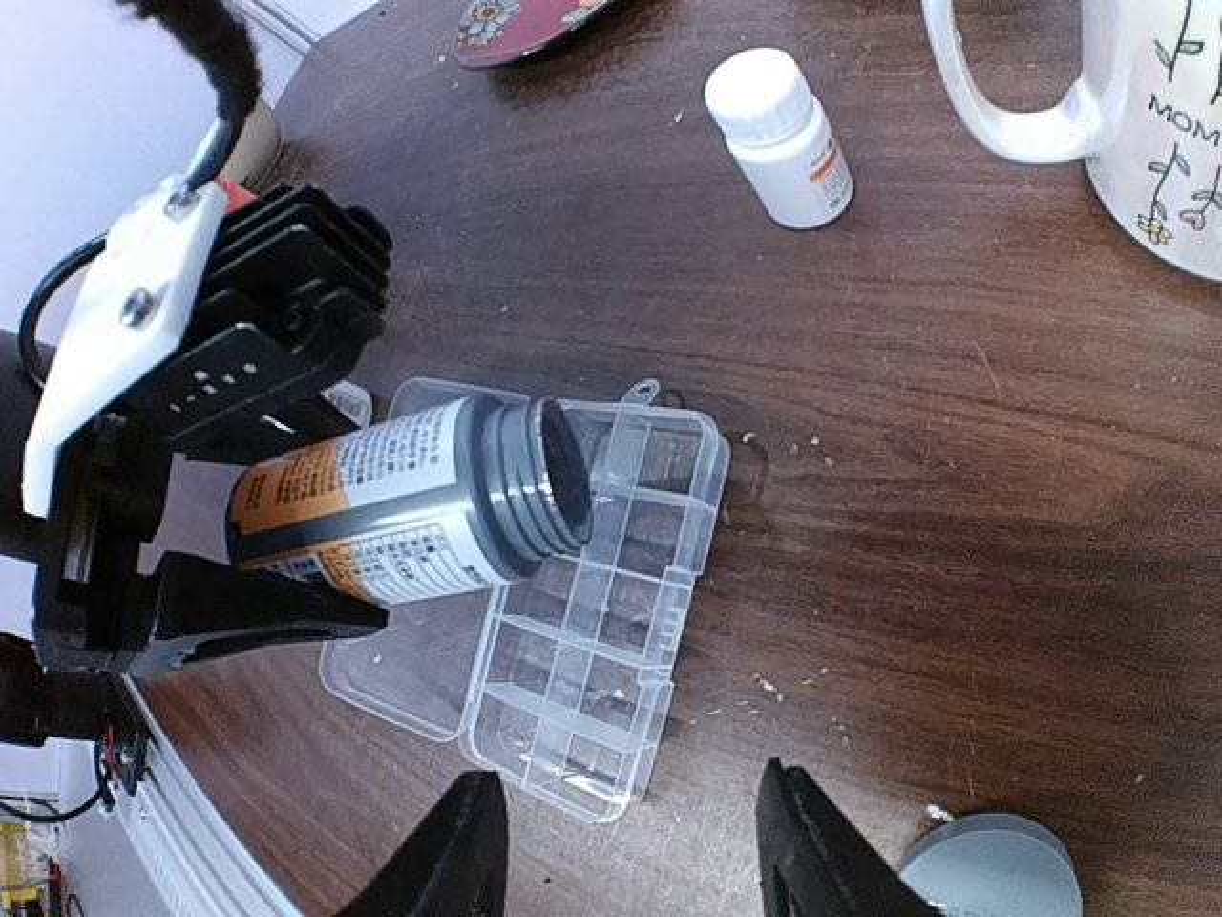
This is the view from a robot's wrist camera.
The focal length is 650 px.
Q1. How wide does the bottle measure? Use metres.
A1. Looks like 0.049 m.

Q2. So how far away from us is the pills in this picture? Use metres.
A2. The depth is 0.174 m.

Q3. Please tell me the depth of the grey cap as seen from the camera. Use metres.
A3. 0.112 m from the camera.

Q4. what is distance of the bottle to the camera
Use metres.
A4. The bottle sits about 0.153 m away.

